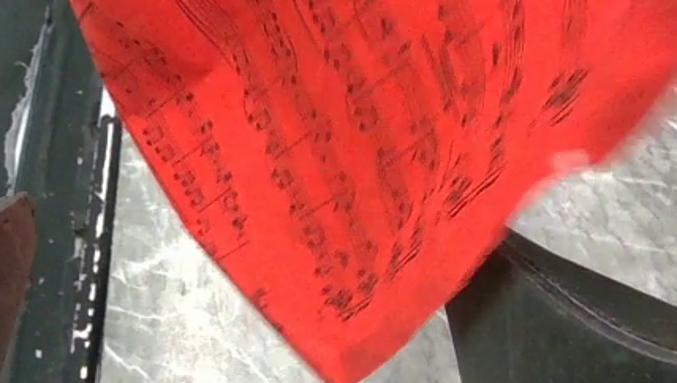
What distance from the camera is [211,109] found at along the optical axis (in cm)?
23.3

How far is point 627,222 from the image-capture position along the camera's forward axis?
0.346m

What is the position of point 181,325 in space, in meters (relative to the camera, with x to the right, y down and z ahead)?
(-0.082, 0.068, 0.353)

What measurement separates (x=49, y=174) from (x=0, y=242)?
0.304 meters

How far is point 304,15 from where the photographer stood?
0.199 metres

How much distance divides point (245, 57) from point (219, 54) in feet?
0.039

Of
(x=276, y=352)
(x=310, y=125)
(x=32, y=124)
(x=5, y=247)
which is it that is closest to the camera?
(x=5, y=247)

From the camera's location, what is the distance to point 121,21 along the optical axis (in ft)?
0.728

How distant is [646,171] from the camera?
1.169ft

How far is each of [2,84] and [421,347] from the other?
1.073 feet

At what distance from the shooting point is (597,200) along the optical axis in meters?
0.353

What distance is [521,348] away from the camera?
0.107m

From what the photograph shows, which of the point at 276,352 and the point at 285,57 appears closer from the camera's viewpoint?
the point at 285,57

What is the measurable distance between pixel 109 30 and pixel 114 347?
0.190m

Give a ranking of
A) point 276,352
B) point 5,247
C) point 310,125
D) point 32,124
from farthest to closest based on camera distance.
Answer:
point 32,124, point 276,352, point 310,125, point 5,247

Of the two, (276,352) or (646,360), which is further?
(276,352)

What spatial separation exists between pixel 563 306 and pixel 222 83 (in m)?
0.159

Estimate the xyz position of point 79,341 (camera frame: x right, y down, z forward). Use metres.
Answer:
(-0.137, 0.079, 0.356)

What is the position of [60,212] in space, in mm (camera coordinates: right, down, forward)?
(-166, 13, 395)

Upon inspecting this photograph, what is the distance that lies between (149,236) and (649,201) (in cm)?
25.7

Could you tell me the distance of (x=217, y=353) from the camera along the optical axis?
0.344 metres

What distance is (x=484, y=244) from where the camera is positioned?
0.121 metres

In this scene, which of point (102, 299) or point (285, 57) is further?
point (102, 299)
